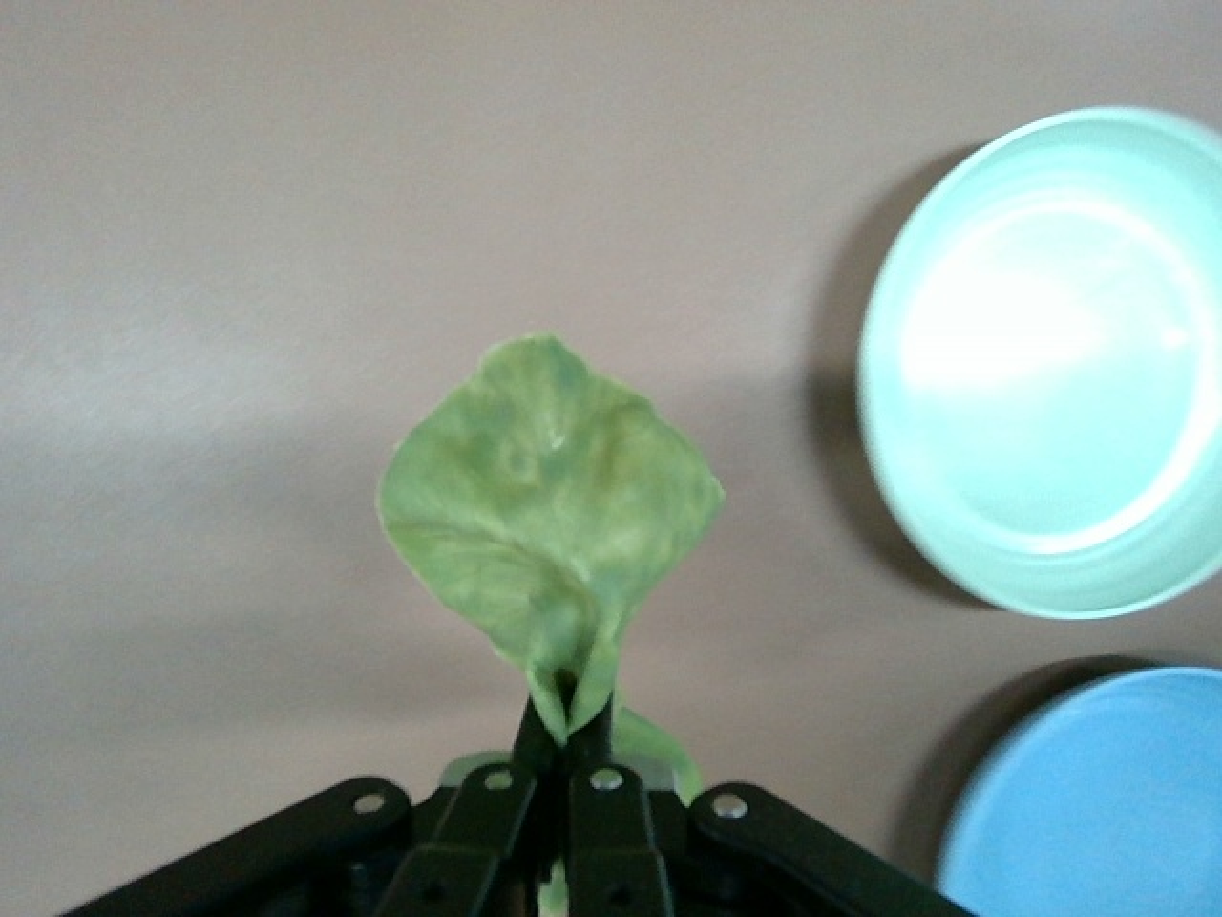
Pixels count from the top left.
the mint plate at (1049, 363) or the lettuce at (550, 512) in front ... The lettuce.
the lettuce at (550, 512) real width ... 2 inches.
